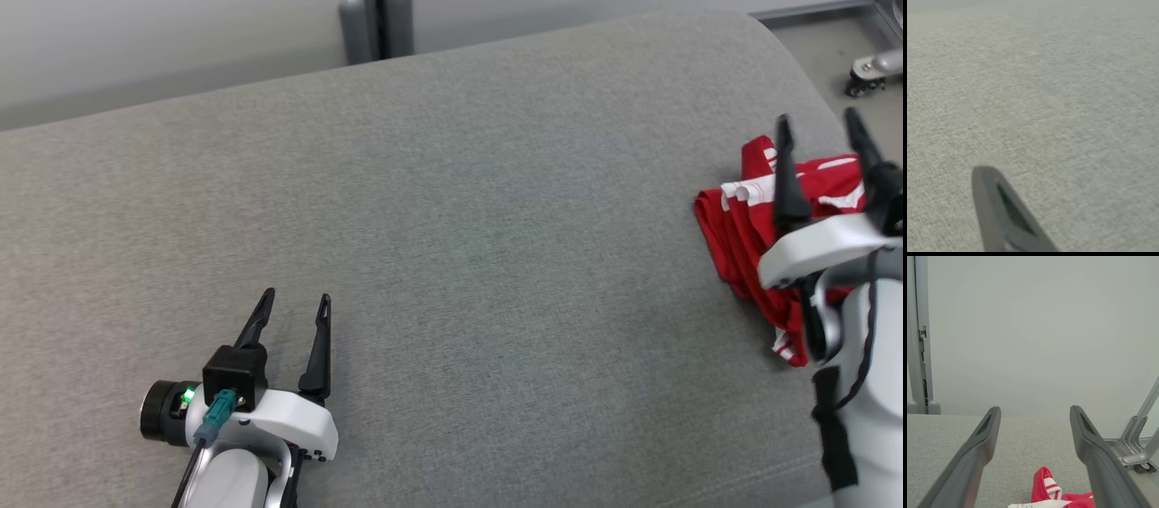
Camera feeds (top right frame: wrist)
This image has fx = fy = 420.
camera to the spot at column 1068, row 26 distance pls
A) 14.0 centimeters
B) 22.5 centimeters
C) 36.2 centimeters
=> C
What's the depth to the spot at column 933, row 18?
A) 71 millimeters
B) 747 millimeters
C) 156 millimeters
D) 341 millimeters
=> D
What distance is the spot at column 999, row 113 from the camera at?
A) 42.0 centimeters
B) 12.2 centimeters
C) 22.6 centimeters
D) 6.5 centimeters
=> C
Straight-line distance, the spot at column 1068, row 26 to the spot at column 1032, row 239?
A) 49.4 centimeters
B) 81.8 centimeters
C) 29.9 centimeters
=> C
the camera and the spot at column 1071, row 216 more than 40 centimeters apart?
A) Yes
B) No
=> B
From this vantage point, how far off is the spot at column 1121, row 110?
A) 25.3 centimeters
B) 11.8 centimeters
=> A
